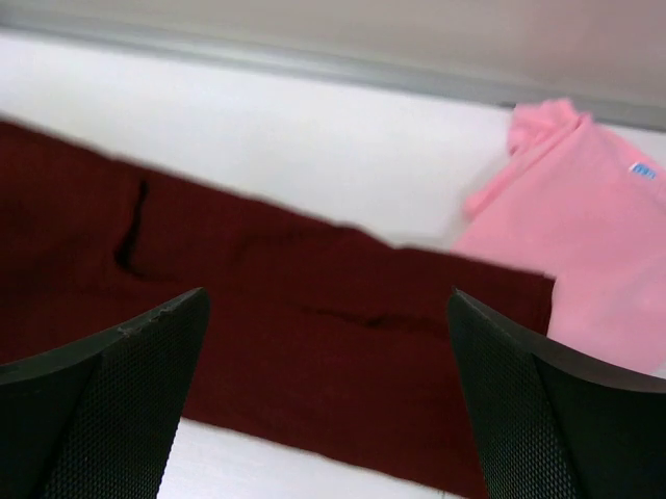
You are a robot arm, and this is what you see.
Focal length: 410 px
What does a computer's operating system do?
It manages the computer's hardware and lets other programs run.
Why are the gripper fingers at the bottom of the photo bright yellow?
They aren't yellow; they're black.
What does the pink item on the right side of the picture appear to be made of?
Soft fabric
Compute the depth of the maroon t-shirt near [312, 343] in camera coordinates. I need it in inches. Return JSON.
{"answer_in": 13.8}
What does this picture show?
Two black gripper fingers reach over a dark maroon cloth item spread on a white surface, with a pink cloth item lying to the right.
